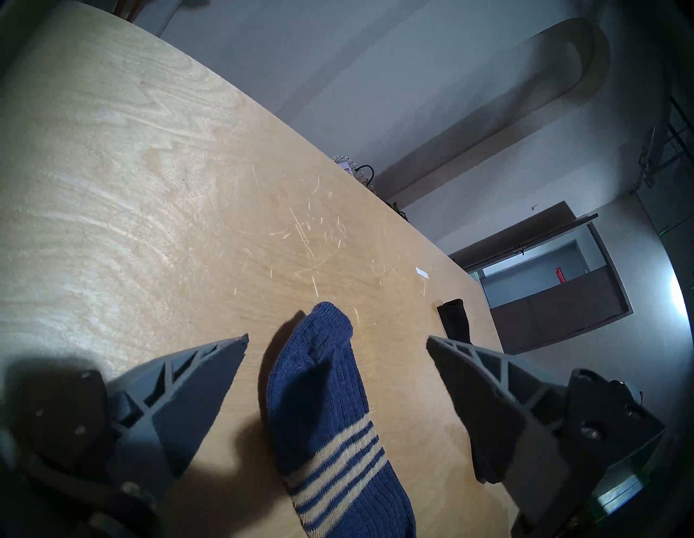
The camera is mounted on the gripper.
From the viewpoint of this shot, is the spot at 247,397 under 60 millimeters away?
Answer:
No
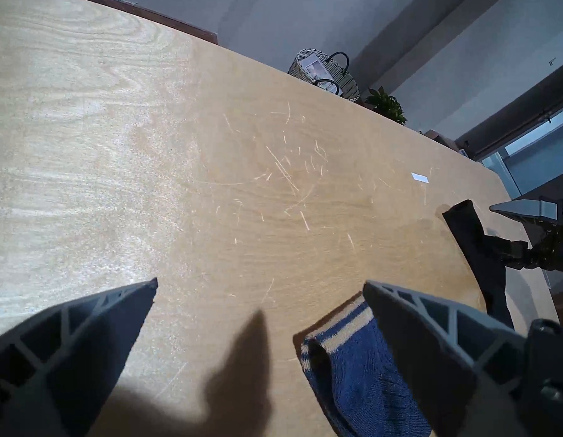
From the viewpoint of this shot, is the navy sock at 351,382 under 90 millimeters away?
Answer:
No
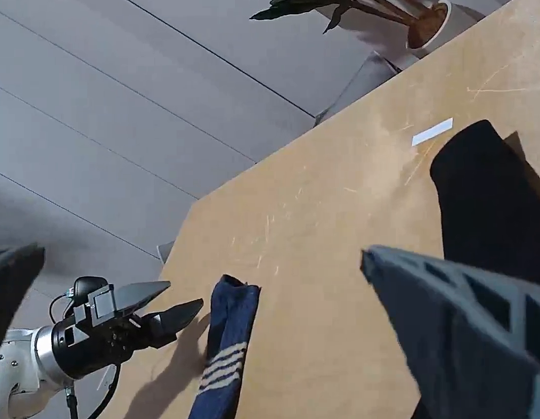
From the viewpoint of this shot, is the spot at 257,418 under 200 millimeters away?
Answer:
No
